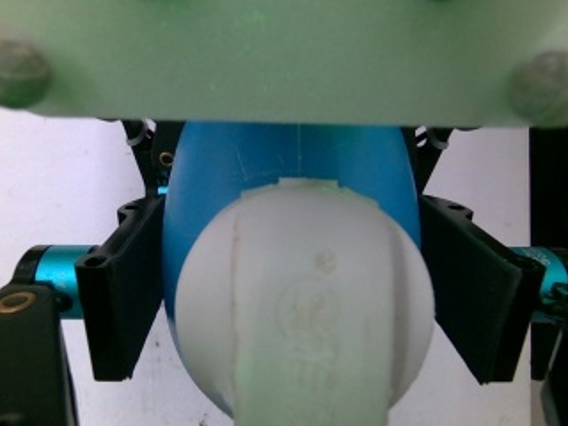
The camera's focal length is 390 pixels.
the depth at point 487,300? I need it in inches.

3.2 in

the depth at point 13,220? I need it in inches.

11.8 in

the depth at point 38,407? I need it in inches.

1.8 in

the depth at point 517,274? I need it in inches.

2.9 in

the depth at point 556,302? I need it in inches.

3.1 in

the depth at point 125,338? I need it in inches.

3.1 in

